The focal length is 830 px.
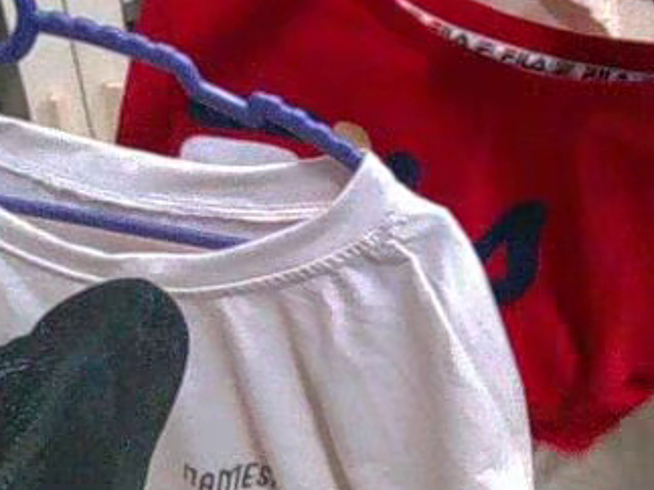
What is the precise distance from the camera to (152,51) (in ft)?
0.861

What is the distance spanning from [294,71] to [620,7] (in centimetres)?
19.1

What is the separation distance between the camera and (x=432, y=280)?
0.953ft

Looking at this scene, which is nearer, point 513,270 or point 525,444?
point 525,444

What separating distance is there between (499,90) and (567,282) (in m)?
0.114

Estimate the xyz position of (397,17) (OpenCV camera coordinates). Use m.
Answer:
(0.036, -0.113, 0.406)

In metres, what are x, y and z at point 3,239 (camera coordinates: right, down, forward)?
(-0.124, -0.002, 0.319)

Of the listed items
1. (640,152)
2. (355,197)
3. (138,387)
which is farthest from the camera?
(640,152)

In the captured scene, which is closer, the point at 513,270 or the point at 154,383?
the point at 154,383

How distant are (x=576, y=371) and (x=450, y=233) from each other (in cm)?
22.0

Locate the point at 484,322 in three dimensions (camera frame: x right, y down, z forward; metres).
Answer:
(0.059, 0.029, 0.297)

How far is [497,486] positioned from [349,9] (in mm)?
241

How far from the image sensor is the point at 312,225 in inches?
11.21

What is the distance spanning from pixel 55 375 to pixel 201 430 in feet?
0.946

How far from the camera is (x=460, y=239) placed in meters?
0.284

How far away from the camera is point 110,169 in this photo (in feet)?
1.001

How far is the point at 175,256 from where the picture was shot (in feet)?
1.021

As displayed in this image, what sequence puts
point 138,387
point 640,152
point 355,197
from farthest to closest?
point 640,152, point 355,197, point 138,387

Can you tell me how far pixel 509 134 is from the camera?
41.6 cm

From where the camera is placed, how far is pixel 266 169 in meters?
0.287

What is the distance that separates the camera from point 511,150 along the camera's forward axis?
0.420 metres

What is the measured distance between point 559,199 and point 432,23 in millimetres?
113
